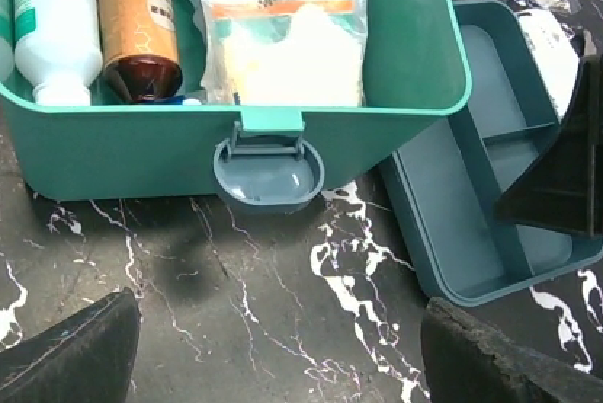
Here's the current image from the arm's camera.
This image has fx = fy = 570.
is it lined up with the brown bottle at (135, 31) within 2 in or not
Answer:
No
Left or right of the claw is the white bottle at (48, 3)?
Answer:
Left
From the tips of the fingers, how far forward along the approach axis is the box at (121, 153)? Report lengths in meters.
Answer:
Roughly 0.111 m
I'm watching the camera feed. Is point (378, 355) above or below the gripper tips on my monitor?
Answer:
Below
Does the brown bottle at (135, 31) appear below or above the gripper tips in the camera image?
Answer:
Above
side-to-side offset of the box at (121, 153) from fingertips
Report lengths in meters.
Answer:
Left 0.071 m
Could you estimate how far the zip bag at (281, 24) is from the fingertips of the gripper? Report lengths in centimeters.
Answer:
Roughly 20.9 cm
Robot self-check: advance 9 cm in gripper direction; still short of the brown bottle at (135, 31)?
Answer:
Yes
